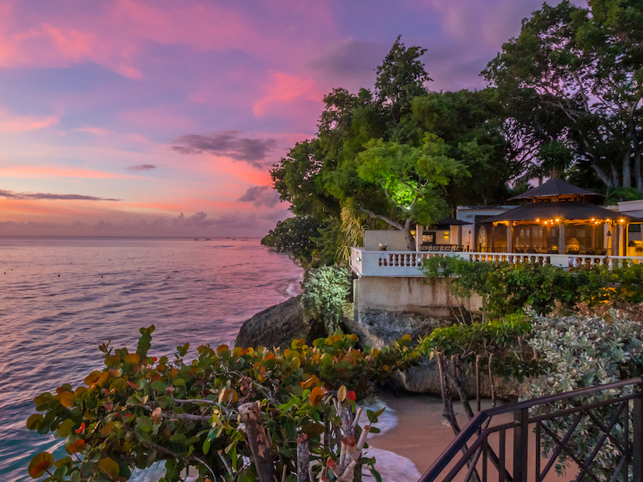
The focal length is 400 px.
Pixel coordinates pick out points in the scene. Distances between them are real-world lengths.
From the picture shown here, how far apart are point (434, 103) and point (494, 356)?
15.6 m

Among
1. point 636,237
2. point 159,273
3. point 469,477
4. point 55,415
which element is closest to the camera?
point 469,477

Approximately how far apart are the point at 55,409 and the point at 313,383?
1672mm

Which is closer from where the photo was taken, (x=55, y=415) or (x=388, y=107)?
(x=55, y=415)

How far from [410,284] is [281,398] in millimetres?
11113

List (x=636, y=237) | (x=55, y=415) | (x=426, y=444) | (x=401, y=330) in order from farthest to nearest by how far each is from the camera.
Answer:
(x=636, y=237) > (x=401, y=330) > (x=426, y=444) > (x=55, y=415)

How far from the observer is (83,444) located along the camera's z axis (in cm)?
210

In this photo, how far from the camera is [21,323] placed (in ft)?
71.8

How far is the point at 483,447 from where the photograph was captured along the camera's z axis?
2200 mm

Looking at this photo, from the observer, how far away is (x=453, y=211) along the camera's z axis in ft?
74.1

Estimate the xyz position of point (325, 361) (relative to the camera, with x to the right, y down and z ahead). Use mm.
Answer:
(22, 1020, 3371)

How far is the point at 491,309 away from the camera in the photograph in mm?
10872

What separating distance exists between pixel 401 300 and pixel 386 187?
208 inches

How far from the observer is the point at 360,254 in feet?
44.8

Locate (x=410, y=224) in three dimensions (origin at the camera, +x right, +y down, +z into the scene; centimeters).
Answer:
(410, -79, 1916)

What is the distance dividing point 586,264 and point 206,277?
136 feet

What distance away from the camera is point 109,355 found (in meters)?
2.79

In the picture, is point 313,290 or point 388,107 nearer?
point 313,290

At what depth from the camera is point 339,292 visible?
14.9 metres

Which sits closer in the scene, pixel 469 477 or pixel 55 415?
pixel 469 477

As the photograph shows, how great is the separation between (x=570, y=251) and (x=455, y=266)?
779 cm

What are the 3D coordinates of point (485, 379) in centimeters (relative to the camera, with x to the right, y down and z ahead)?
(384, 331, 989)

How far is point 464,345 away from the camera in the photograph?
5964 millimetres
